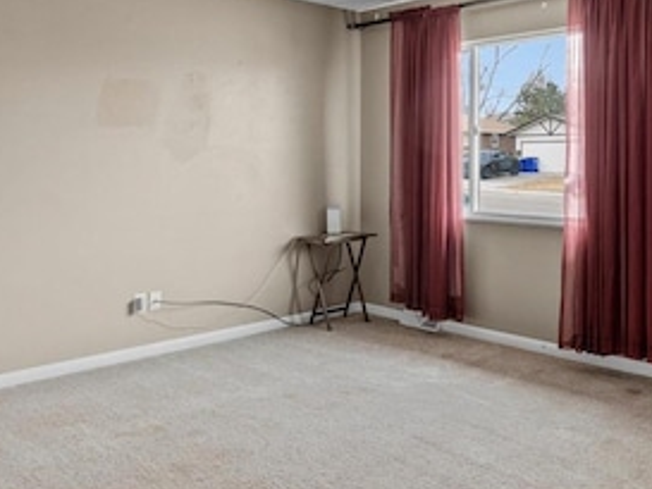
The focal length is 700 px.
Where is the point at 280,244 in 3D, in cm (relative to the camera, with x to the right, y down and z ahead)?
(-30, -2, 538)

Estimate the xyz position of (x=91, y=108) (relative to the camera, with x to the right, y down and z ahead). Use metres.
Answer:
(-1.37, -0.84, 4.44)

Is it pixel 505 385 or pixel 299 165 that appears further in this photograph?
pixel 299 165

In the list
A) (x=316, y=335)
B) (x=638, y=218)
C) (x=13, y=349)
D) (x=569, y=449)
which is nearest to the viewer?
(x=569, y=449)

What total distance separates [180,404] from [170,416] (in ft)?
0.55

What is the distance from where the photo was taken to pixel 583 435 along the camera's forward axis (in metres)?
3.13

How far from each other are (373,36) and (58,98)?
94.2 inches

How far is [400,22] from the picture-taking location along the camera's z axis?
200 inches

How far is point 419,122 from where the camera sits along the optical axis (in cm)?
499

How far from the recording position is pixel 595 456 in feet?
9.52

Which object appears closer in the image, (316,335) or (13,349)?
(13,349)

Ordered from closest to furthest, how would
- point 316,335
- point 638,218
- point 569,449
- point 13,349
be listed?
1. point 569,449
2. point 638,218
3. point 13,349
4. point 316,335

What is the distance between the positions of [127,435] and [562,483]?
6.42 ft

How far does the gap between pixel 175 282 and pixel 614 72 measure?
3.10 meters

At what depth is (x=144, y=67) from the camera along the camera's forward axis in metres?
4.60

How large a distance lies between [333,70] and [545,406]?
10.5 ft

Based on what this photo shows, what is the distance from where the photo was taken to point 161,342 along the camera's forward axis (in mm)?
4838

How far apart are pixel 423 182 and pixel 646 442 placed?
251 cm

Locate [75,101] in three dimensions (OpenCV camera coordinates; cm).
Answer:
(-145, -87, 437)

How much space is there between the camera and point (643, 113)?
360 centimetres

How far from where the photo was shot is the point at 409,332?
507 cm

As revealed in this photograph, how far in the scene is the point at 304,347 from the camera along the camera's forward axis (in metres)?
4.83

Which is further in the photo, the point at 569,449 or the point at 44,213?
the point at 44,213
